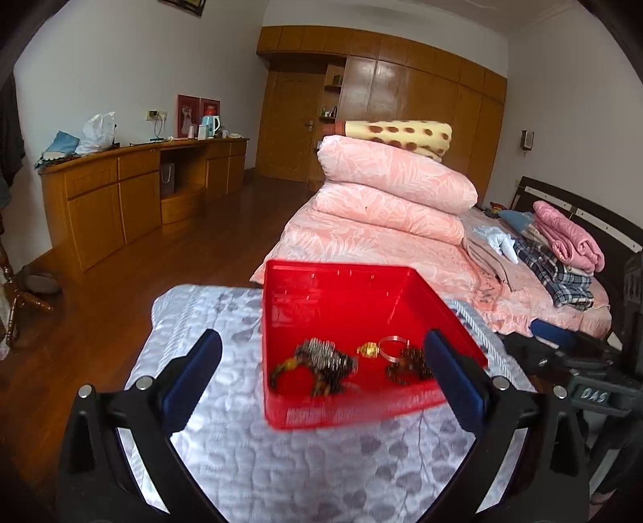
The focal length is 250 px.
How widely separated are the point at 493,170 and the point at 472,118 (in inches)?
31.87

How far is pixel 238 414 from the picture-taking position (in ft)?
0.672

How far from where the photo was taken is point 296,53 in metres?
2.564

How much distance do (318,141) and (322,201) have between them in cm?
303.5

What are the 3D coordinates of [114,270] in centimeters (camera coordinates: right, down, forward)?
(-117.4, 3.4, 102.0)

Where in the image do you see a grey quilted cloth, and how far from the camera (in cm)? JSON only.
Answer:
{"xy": [314, 463], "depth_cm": 17.4}

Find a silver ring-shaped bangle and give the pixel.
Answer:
(392, 346)

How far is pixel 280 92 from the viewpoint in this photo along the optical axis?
3274mm

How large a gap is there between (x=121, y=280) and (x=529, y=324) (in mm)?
1950

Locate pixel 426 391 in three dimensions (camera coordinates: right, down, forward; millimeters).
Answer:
(103, 126, 207)

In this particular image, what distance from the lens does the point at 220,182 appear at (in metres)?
2.221

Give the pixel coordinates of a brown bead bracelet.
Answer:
(410, 362)

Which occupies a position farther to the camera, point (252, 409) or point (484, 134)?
point (484, 134)

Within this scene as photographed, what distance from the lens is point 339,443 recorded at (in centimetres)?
19.6

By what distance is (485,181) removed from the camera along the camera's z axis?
9.399ft

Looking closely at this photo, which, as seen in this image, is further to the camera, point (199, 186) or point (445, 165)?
point (445, 165)

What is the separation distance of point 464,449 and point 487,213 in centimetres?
247.1

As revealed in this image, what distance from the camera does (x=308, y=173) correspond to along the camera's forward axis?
3704 mm

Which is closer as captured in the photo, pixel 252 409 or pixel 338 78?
pixel 252 409

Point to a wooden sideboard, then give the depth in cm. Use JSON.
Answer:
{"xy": [121, 189], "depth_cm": 103.9}

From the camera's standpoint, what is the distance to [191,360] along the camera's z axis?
83 millimetres

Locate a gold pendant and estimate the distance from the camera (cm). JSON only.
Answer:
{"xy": [369, 349], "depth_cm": 31.1}

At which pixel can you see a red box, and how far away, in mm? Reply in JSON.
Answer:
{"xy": [346, 282], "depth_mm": 401}
